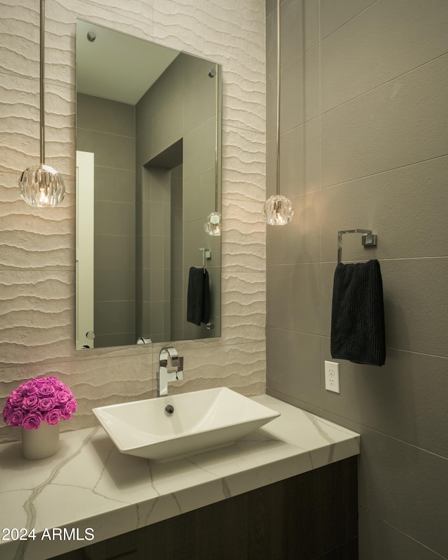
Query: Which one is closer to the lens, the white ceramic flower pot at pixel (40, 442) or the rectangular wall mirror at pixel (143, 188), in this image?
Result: The white ceramic flower pot
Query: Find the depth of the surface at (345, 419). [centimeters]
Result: 174.0 cm
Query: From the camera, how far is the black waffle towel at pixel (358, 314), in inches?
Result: 62.5 in
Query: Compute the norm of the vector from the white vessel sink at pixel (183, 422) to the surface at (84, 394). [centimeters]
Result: 35.2 cm
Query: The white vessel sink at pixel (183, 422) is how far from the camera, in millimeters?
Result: 1752 mm
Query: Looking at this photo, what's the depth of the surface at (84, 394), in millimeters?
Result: 1756 mm
